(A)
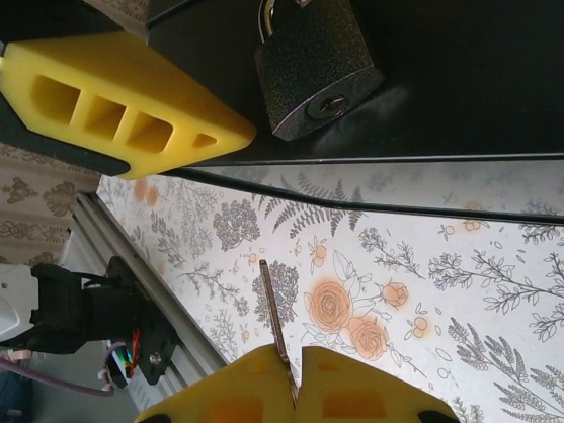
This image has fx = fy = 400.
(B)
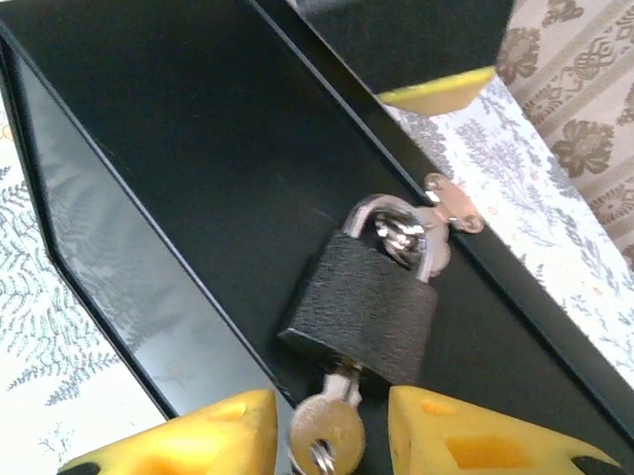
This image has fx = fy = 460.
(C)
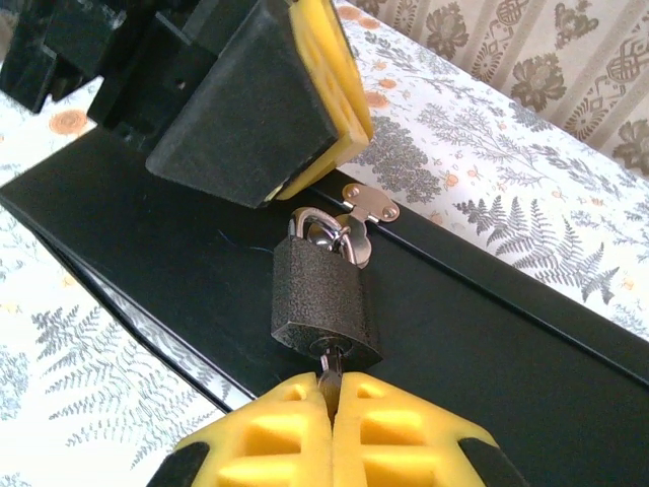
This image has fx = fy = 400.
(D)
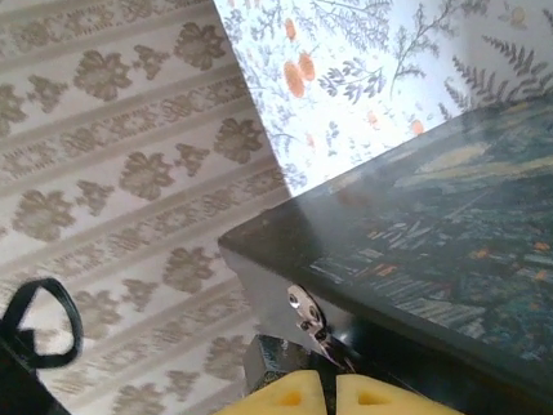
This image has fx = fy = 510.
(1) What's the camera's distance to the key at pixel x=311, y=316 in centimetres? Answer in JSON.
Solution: {"value_cm": 13.6}
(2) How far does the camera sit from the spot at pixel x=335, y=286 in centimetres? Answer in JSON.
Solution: {"value_cm": 12.8}
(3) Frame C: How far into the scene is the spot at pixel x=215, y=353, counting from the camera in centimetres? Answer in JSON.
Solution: {"value_cm": 11.3}
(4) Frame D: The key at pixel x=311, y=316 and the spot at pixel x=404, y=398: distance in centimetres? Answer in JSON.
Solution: {"value_cm": 6.0}
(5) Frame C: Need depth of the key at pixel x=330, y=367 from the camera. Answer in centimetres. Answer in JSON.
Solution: {"value_cm": 9.5}
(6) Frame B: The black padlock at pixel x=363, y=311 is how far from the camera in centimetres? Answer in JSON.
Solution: {"value_cm": 10.4}
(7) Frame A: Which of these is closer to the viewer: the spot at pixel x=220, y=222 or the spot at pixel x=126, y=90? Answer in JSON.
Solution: {"value": "spot at pixel x=126, y=90"}
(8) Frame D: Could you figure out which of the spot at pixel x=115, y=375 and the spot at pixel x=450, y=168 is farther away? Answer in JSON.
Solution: {"value": "spot at pixel x=115, y=375"}
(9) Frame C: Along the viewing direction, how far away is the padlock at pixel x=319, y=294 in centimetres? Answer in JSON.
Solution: {"value_cm": 10.2}
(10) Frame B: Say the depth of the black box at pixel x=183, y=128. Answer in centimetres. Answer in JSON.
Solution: {"value_cm": 11.9}
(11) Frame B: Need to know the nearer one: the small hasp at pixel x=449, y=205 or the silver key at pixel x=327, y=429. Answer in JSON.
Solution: {"value": "silver key"}
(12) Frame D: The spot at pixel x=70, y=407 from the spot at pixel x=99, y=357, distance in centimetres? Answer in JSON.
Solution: {"value_cm": 6.9}
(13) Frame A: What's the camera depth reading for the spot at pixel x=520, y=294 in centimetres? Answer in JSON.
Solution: {"value_cm": 22.1}
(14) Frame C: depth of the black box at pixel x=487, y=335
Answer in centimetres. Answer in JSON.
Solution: {"value_cm": 12.4}
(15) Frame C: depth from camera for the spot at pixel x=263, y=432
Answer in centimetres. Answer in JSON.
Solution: {"value_cm": 7.2}
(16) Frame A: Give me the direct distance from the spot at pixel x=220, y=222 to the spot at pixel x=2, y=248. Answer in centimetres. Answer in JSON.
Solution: {"value_cm": 49.5}
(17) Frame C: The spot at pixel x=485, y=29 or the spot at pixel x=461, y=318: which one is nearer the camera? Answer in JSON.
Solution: {"value": "spot at pixel x=461, y=318"}
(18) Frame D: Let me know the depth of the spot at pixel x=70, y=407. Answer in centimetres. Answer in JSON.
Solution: {"value_cm": 66.5}
